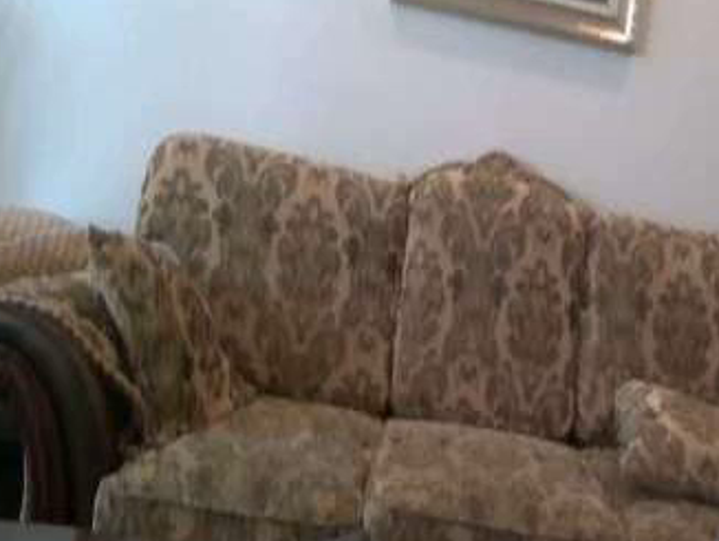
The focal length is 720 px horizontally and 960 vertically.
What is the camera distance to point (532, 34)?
2.436 m

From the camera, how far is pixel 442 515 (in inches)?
59.76

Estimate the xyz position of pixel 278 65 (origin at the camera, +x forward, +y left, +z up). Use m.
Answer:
(2.506, 0.249, 0.508)

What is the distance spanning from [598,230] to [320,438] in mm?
1000

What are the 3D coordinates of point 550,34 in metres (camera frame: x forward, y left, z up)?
(2.424, -0.659, 0.612)

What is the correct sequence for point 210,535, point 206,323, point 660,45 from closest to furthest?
point 210,535 < point 206,323 < point 660,45

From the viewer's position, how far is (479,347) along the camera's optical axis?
212.8 centimetres

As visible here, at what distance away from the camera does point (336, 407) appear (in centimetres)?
211.2

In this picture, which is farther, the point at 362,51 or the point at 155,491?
the point at 362,51

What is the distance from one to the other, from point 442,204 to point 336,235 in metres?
0.327

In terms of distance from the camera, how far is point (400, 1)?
2.466 m

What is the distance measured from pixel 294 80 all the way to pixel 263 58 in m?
0.112

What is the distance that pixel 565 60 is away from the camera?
2426mm

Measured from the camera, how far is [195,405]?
5.994 ft

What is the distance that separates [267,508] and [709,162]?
5.809 ft

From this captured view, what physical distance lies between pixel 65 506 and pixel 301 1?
1407mm

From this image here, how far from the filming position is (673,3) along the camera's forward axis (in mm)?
2364

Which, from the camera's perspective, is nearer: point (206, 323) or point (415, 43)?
point (206, 323)

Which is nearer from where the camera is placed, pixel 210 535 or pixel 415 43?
pixel 210 535

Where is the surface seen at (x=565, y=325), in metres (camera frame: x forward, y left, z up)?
(2.126, -0.632, -0.125)

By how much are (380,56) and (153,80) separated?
0.740m

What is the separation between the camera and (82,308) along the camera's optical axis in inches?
68.46

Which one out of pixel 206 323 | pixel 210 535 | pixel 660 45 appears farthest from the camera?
pixel 660 45
